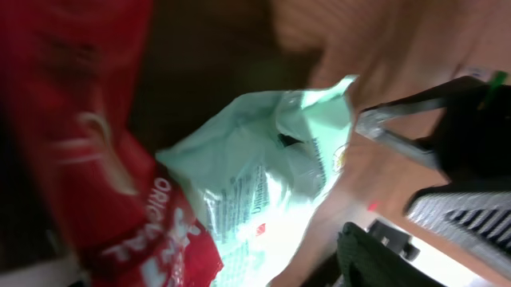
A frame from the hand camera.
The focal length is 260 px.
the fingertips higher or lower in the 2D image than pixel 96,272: Higher.
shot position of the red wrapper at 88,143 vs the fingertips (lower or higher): Higher.
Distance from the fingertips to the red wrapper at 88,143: 62 mm.
